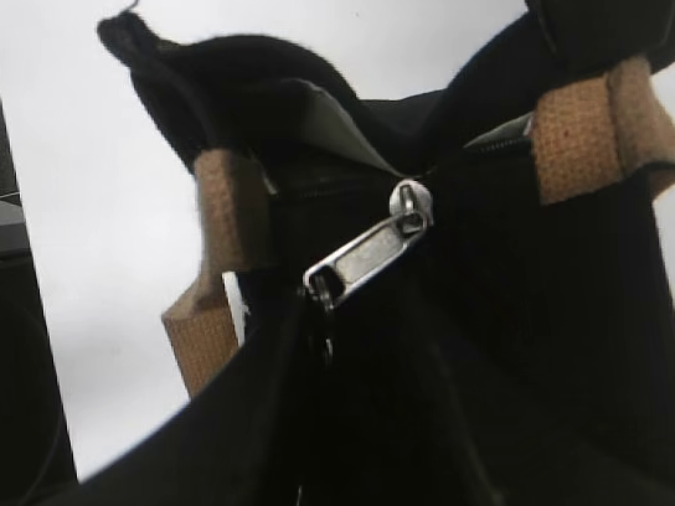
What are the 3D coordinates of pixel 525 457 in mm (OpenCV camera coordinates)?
(21, 22, 68)

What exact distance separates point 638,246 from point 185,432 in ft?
0.246

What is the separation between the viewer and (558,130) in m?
0.101

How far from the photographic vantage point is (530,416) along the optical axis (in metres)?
0.077

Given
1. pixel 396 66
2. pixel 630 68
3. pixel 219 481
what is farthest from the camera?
pixel 396 66

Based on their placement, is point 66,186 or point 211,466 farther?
point 66,186

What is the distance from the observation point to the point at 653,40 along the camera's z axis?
9.2 centimetres

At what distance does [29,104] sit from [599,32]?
1.059 feet

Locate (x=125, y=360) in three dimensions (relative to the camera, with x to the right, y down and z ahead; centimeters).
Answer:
(-11.0, 5.5, 32.8)

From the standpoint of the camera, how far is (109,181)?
33.2 centimetres

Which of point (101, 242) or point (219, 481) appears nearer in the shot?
point (219, 481)

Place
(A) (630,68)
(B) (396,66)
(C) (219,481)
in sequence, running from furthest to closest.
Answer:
(B) (396,66)
(A) (630,68)
(C) (219,481)

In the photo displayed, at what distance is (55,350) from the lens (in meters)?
0.329

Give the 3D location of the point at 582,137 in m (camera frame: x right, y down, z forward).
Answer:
(0.041, -0.019, 0.099)

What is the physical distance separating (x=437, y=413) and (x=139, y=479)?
39 mm

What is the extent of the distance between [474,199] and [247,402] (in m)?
0.053

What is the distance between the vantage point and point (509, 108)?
105 millimetres

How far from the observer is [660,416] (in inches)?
3.97

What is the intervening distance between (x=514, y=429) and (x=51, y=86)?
33.4 cm

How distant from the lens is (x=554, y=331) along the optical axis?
0.106m

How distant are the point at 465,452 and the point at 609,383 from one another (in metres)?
0.046

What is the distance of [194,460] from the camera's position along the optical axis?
0.225ft

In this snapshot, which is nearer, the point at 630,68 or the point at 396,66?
the point at 630,68
